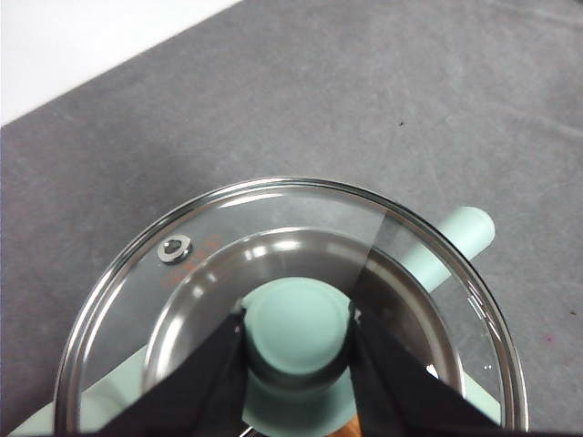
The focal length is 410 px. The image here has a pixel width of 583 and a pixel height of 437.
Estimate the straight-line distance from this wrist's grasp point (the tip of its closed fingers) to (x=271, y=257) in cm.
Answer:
5.6

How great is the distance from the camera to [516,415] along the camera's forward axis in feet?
0.460

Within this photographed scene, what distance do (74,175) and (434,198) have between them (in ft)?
1.194

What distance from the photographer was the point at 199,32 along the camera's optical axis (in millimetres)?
526

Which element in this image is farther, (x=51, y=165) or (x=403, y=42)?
(x=403, y=42)

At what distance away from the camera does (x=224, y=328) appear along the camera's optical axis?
0.341 ft

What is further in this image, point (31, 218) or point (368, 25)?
point (368, 25)

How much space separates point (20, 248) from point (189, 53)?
288 mm

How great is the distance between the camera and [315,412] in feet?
0.372

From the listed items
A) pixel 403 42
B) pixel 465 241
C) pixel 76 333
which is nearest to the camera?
pixel 76 333

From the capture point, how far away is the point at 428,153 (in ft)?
1.479

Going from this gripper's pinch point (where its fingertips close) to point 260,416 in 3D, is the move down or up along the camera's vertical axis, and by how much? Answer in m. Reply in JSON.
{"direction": "down", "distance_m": 0.024}

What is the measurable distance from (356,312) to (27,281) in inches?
14.04

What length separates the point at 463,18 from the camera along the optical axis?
567mm

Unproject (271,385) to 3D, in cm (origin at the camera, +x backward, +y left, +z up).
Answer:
(-10.5, 0.7, -4.2)

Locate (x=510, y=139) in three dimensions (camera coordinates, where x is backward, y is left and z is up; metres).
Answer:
(-0.466, -0.237, 0.089)

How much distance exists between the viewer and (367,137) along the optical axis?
458 millimetres

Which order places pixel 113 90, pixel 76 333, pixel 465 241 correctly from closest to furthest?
pixel 76 333, pixel 465 241, pixel 113 90

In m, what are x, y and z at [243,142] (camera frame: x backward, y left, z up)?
(-0.446, 0.059, 0.083)

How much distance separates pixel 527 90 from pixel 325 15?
273mm

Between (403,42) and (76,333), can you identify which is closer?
(76,333)

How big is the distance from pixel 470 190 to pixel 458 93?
139 millimetres

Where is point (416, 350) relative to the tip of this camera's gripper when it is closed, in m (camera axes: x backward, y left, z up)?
(-0.040, -0.046, -0.022)

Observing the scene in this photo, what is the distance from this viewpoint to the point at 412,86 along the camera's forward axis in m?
0.498

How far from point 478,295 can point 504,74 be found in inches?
17.81

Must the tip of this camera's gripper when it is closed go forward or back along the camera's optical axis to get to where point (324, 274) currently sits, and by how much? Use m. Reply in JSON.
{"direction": "forward", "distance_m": 0.052}

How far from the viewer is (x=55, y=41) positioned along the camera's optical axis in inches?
16.65
